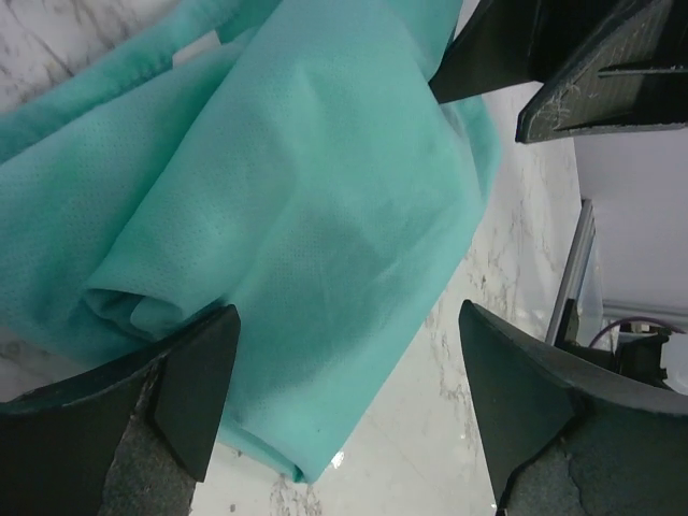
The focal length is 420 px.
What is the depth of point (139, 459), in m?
0.080
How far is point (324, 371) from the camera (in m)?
0.156
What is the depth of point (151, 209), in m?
0.109
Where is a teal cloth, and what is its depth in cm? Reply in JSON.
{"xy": [285, 176], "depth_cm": 13.0}
